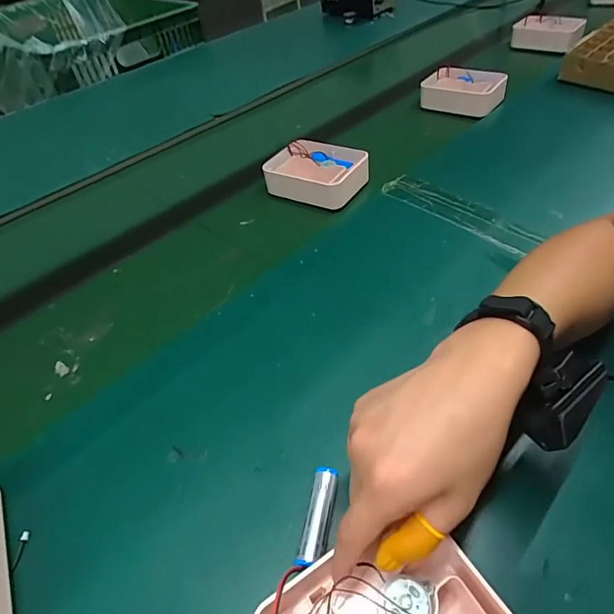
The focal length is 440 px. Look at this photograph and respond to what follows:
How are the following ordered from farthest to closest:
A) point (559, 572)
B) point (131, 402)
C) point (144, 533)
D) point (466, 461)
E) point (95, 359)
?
point (95, 359) → point (131, 402) → point (144, 533) → point (559, 572) → point (466, 461)

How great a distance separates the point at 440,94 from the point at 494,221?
0.33 metres

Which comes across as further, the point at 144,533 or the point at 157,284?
the point at 157,284

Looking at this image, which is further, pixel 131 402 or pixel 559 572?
pixel 131 402

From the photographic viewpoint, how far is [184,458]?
0.37m

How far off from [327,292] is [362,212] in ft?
0.47

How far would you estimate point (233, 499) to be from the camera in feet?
1.13

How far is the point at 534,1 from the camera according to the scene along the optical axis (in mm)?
1145

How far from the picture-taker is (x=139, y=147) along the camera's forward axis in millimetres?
1180

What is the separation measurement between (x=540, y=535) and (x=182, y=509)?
25.9cm

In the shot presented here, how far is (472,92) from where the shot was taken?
709mm

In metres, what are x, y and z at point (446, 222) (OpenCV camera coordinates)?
(0.171, -0.103, 0.534)

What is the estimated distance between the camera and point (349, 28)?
3.860ft

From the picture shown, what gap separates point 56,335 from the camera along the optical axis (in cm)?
49.0

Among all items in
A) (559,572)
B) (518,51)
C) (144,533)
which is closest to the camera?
(559,572)

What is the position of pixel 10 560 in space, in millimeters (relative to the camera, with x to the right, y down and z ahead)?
(-208, 178, 327)

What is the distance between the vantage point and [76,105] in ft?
3.50

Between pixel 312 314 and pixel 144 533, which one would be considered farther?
pixel 312 314

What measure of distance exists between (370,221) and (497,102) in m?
0.37

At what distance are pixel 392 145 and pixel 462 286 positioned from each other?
373mm

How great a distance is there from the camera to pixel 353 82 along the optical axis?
1.07 meters

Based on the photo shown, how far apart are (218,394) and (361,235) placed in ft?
0.84

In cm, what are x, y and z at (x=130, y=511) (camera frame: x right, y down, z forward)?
(-13.3, 15.4, 34.5)
